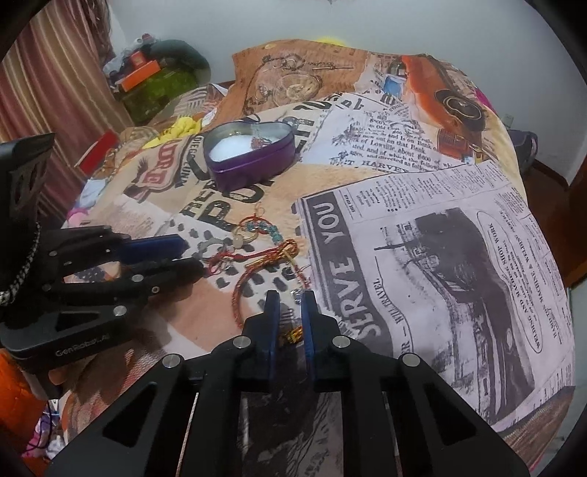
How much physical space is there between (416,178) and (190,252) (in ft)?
0.69

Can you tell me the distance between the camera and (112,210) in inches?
9.23

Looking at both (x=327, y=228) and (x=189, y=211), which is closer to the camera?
(x=327, y=228)

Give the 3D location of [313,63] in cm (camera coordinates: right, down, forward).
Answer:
(7.2, -47.1, 45.8)

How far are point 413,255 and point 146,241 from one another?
19.3cm

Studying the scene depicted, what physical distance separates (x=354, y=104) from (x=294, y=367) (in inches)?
14.69

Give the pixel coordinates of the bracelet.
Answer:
[257,272]

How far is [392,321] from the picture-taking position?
105mm

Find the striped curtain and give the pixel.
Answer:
(55, 92)

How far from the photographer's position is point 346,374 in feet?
0.21

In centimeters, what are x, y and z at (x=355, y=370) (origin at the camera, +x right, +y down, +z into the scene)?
(2.2, 4.1, 6.2)

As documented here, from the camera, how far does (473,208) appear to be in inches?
6.01

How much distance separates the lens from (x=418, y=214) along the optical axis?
0.16 metres

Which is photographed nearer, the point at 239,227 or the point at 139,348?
the point at 139,348

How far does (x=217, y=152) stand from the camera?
0.720 feet

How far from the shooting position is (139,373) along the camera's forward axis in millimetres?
92

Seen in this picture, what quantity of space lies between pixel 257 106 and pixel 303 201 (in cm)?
42.4

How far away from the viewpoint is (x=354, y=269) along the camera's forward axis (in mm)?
143

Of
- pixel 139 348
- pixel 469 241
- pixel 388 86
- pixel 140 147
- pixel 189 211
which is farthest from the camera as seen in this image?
pixel 140 147
